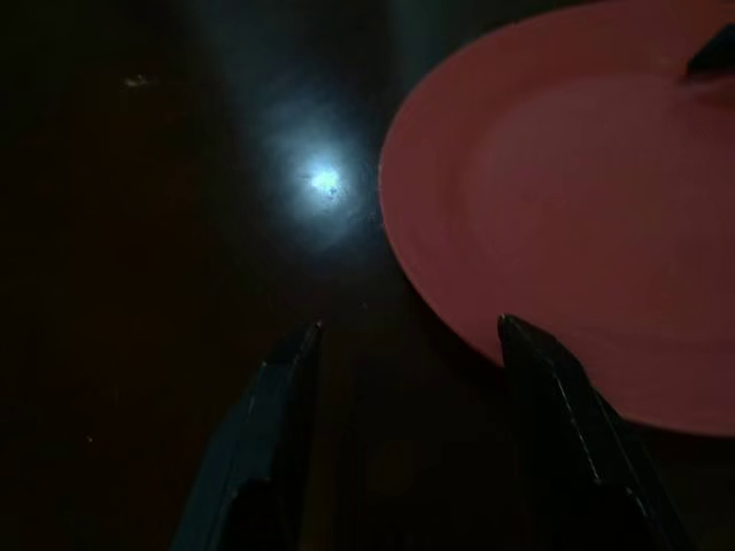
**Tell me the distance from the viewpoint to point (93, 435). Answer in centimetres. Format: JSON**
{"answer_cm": 14.3}

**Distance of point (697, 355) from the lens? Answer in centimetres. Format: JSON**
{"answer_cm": 12.1}

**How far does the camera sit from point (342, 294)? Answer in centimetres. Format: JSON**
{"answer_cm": 16.0}

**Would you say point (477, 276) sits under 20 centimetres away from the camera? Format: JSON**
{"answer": true}

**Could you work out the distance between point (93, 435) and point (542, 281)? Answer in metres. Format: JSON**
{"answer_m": 0.147}

